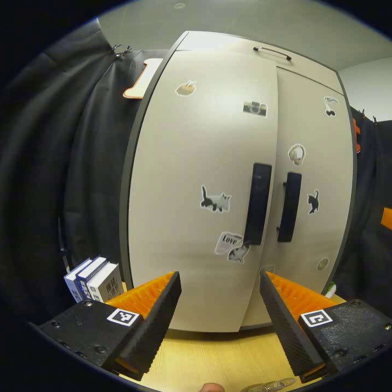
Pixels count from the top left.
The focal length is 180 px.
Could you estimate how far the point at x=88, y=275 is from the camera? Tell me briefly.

34.9 centimeters.

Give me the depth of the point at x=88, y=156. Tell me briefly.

Looks like 60.3 centimeters.

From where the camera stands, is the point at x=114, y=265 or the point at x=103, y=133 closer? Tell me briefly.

the point at x=114, y=265

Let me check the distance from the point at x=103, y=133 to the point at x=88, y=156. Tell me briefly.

Straight line: 12.2 centimeters.

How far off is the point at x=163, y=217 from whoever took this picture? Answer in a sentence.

Its depth is about 28.4 centimeters.

